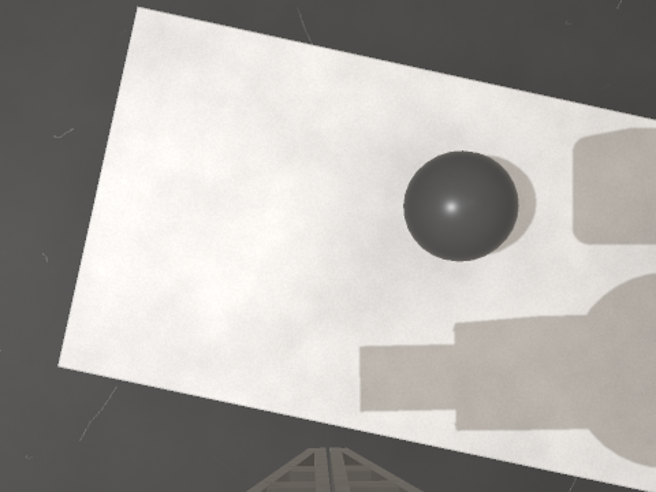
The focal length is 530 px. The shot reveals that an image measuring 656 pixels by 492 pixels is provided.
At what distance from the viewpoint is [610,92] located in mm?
271

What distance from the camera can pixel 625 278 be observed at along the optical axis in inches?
8.56

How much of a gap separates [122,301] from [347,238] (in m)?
0.093

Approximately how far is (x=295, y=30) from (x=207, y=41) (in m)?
0.067

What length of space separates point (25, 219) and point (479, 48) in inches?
9.45

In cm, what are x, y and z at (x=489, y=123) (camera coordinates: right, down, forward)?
(6.5, -4.9, 21.5)

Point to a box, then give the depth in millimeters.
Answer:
(332, 284), 210 millimeters

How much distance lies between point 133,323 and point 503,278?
0.148 m

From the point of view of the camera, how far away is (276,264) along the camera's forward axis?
20.9cm

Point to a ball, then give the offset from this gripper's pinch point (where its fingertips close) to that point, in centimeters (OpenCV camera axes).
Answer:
(461, 205), offset (4.3, -6.8, 3.6)

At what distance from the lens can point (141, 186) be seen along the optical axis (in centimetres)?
20.6

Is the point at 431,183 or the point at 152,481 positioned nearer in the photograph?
the point at 431,183

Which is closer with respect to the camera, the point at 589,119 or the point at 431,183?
the point at 431,183

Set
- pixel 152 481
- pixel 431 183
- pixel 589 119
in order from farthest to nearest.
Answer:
pixel 152 481 > pixel 589 119 > pixel 431 183

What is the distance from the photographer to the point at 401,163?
0.212 m

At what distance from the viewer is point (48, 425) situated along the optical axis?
25.1 centimetres

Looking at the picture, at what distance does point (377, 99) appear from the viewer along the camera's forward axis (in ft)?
0.696

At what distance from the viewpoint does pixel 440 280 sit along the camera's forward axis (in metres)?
0.213

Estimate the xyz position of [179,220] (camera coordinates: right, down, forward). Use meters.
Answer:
(-0.059, -0.010, 0.207)
